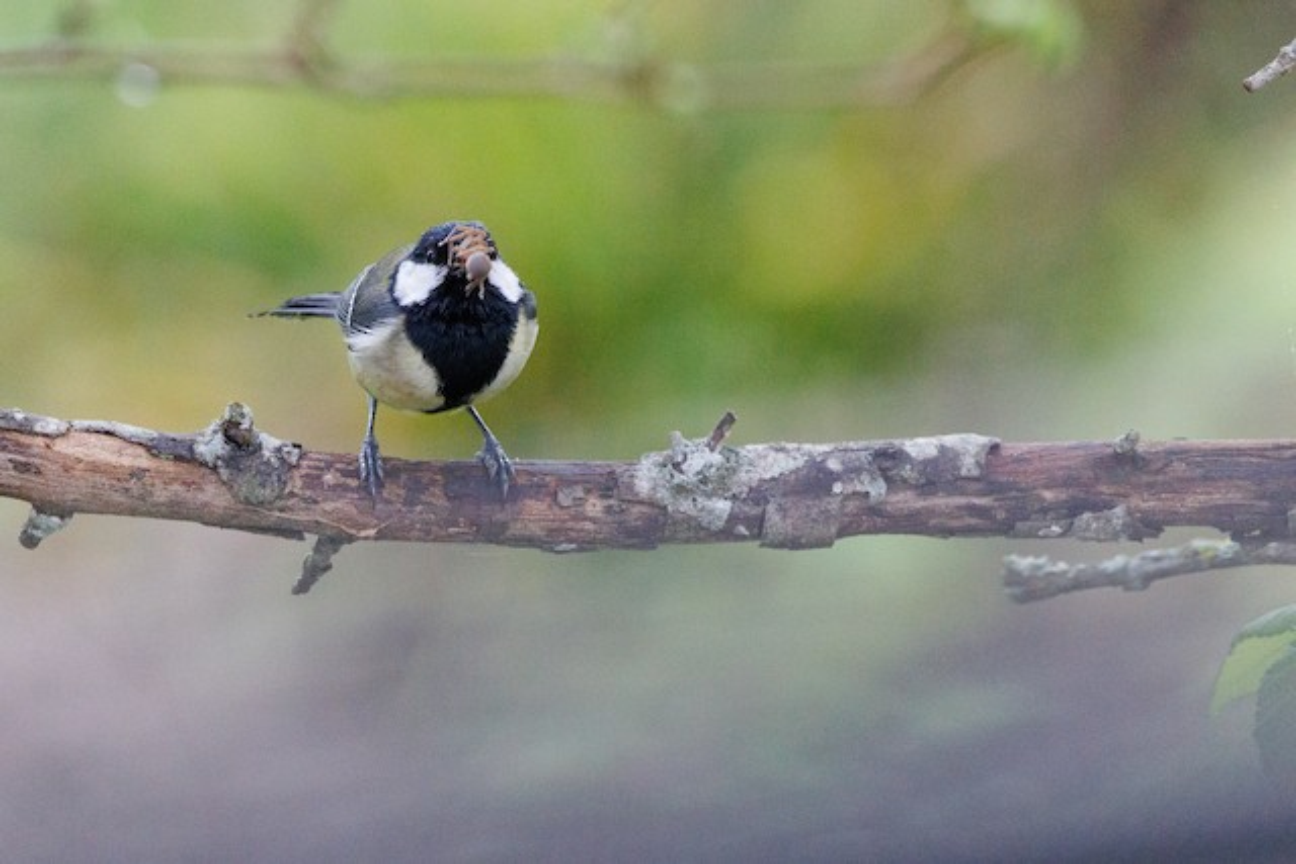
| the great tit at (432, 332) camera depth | 57 cm |
